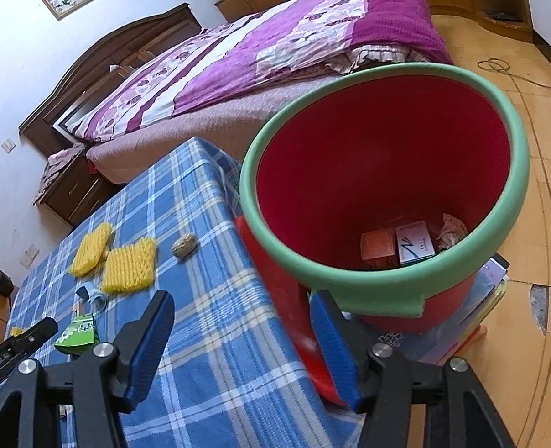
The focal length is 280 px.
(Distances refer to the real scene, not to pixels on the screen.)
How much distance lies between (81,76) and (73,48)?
302mm

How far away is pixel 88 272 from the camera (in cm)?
33.1

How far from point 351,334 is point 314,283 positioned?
0.088m

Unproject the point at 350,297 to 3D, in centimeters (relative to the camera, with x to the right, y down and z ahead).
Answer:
(4.6, 4.4, 16.2)

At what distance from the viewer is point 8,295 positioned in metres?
1.048

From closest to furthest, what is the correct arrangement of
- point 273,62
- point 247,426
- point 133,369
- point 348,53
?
point 133,369 < point 247,426 < point 348,53 < point 273,62

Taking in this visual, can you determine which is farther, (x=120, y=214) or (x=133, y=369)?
(x=120, y=214)

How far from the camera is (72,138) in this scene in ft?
5.002

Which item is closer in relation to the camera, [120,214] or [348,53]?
[120,214]

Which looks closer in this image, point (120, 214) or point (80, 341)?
point (80, 341)

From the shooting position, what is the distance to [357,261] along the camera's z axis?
386 millimetres

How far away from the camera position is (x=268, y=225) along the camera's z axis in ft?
0.737

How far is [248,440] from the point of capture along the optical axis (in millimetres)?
130

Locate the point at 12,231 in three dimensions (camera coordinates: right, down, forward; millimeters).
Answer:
(-1839, 55, 1319)

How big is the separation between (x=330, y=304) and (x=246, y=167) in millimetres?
174

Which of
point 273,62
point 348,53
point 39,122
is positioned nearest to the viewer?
point 348,53

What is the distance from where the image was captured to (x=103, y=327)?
245mm

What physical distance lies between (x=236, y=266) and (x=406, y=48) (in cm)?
53.3

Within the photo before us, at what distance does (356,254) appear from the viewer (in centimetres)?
39.2

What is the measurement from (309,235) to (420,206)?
7.15 inches

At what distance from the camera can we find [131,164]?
1.240 meters

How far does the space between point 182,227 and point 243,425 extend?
214 mm

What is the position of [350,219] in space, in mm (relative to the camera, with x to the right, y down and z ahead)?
(106, -6, 387)
